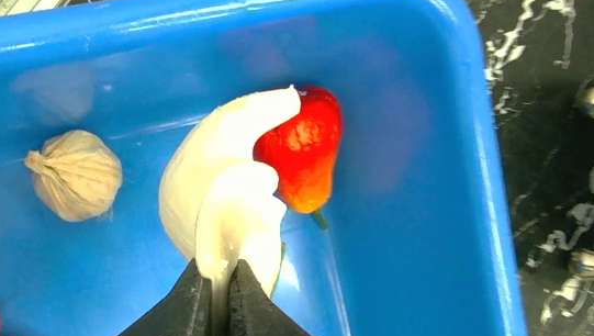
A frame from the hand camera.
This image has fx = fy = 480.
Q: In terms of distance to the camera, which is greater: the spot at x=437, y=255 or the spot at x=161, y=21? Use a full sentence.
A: Of the spot at x=437, y=255 and the spot at x=161, y=21, the more remote from the camera is the spot at x=437, y=255.
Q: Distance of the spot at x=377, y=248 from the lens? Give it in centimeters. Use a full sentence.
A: Looking through the camera, the spot at x=377, y=248 is about 29.0 cm away.
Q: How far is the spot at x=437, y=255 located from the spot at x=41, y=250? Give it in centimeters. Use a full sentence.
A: The segment joining the spot at x=437, y=255 and the spot at x=41, y=250 has a length of 22.0 cm.
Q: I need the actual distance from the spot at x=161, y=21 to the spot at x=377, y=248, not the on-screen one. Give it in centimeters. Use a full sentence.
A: As the crow flies, the spot at x=161, y=21 to the spot at x=377, y=248 is 18.4 cm.
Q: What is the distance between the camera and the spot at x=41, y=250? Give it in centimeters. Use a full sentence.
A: From the viewpoint of this photo, the spot at x=41, y=250 is 25.9 cm away.
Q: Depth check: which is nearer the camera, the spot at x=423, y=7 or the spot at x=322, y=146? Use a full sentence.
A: In the depth comparison of the spot at x=423, y=7 and the spot at x=322, y=146, the closer one is the spot at x=423, y=7.
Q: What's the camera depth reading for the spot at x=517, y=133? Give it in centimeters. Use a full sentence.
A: The z-distance from the camera to the spot at x=517, y=133 is 38.9 cm.
